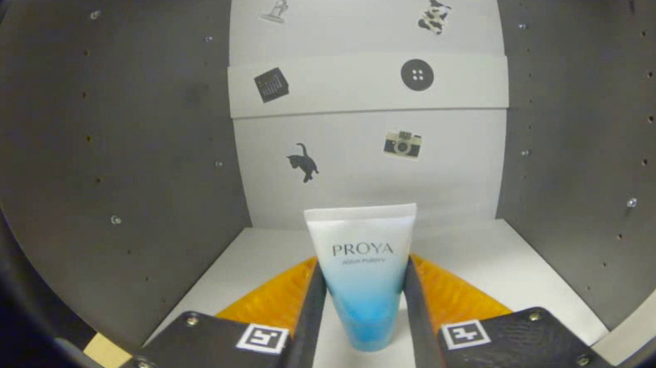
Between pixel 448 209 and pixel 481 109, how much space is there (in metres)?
0.16

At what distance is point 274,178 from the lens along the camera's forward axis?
1.166 feet

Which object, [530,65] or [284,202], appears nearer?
[530,65]

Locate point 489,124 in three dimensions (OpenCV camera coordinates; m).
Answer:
(0.206, -0.084, 0.298)

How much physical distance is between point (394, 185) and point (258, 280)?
0.690 ft

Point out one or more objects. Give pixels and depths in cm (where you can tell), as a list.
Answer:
- open cabinet [117,118]
- cabinet floor [493,259]: 22.8 cm
- tube [363,267]: 11.9 cm

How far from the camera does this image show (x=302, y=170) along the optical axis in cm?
34.9

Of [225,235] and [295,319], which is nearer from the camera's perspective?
[295,319]

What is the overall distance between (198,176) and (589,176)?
1.175ft

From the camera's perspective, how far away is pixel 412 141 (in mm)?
321

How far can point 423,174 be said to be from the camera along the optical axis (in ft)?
1.09

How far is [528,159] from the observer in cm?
24.8

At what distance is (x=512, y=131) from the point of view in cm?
28.1

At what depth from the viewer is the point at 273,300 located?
102 mm

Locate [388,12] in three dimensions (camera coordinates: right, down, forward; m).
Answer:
(0.069, -0.243, 0.268)

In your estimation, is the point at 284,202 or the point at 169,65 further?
the point at 284,202

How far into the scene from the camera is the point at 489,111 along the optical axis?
29.3cm

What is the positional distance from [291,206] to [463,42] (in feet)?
1.10
